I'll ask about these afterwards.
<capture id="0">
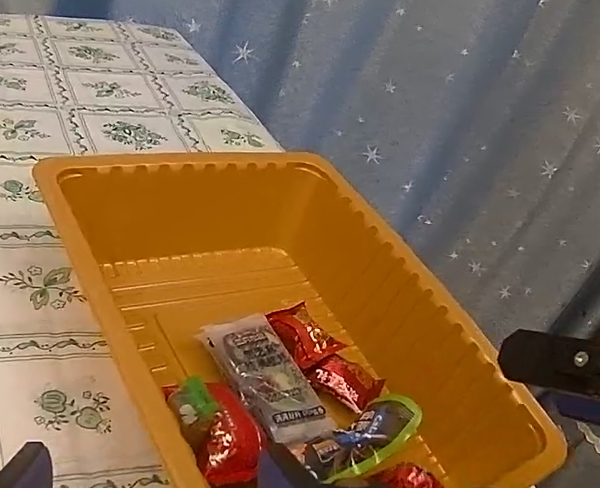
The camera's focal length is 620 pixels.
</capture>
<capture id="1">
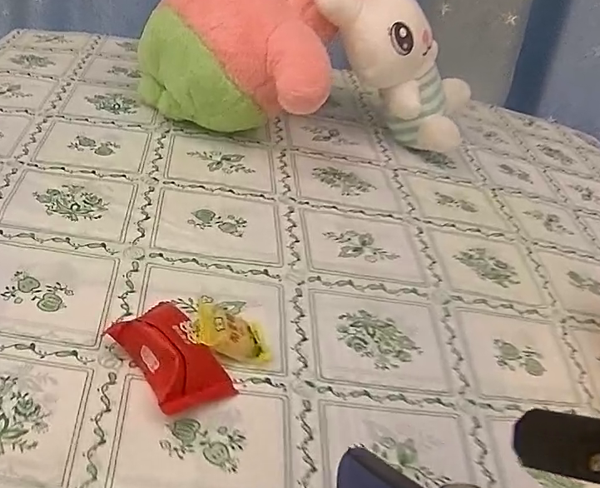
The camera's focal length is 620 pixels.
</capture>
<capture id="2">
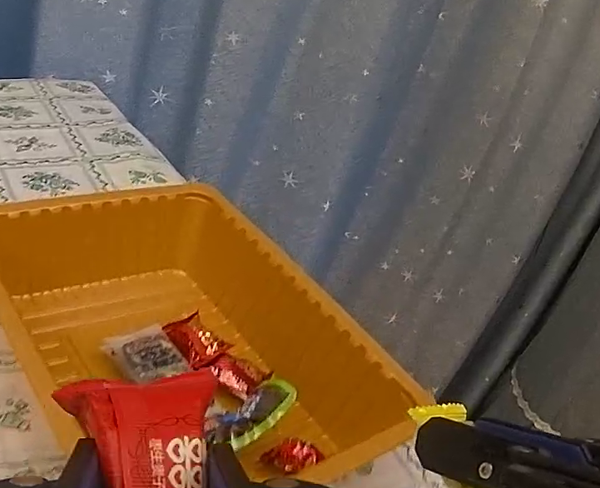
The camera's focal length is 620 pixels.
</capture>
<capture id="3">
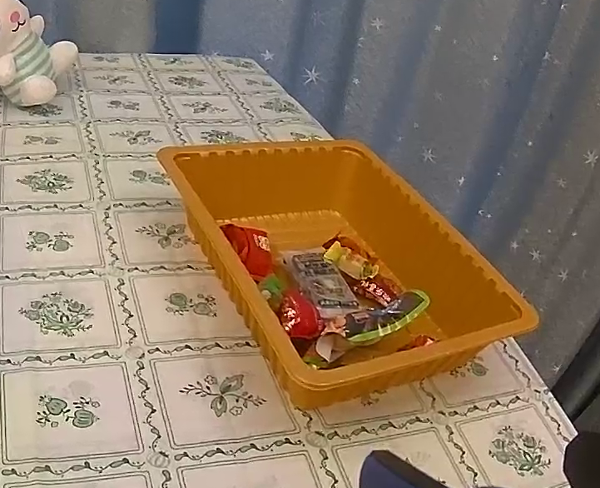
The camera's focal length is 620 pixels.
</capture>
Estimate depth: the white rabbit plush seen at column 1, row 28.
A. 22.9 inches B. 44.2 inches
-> A
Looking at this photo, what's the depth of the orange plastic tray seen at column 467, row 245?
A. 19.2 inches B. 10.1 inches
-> A
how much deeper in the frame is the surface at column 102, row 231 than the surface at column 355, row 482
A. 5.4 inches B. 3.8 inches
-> A
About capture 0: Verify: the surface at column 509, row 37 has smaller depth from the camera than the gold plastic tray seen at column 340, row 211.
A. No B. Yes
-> A
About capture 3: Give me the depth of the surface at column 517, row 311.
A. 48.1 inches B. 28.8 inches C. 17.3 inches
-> C
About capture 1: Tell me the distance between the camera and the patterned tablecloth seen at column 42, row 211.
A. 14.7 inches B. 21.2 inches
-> A
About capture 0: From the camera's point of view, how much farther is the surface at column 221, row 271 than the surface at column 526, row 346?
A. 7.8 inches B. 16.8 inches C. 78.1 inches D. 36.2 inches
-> A
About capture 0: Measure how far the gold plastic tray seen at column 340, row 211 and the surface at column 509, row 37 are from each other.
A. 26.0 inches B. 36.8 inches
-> A
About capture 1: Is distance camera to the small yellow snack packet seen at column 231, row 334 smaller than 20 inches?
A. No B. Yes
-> B
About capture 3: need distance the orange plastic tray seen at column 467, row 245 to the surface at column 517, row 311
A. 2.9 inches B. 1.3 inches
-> A
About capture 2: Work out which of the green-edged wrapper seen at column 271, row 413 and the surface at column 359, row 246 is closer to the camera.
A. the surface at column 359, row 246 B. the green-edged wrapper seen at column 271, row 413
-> B
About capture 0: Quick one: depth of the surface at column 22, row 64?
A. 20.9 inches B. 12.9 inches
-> A
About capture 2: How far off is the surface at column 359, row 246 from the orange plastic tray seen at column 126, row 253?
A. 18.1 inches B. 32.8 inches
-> B
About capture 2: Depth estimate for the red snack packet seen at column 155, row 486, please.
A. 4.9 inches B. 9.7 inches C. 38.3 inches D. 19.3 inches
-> A
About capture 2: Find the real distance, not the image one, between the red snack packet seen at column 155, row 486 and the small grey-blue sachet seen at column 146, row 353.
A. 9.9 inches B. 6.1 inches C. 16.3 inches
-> A
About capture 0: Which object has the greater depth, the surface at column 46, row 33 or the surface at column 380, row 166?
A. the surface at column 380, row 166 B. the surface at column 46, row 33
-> A
